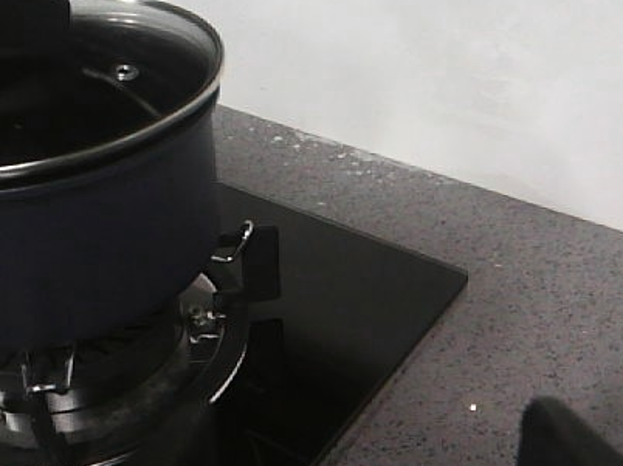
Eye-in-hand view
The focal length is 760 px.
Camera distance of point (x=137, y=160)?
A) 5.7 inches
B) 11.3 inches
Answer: B
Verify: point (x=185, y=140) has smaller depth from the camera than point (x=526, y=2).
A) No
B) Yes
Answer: B
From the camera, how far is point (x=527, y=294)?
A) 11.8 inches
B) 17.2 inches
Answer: B
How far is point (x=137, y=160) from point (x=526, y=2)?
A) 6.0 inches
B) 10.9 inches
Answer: B
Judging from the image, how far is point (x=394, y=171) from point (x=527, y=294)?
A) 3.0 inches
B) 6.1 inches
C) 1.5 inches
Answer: B
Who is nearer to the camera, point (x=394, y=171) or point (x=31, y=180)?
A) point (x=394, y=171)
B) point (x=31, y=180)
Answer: B
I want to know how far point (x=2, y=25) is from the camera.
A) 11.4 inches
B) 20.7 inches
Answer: A
